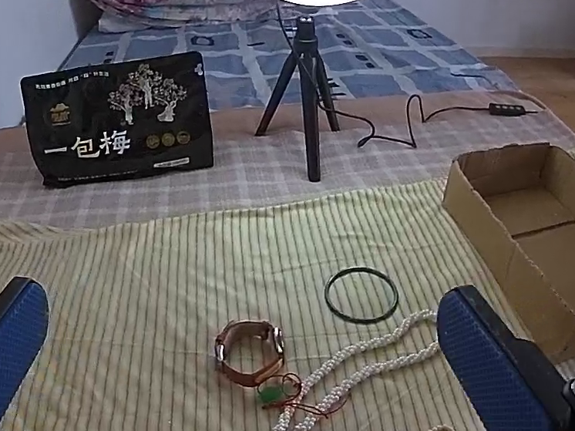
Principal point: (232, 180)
**I need the 3D location of the brown watch in the camera's coordinate frame (x right, y down, z forward). What is it in cm?**
(0.0, 15.0, 37.9)

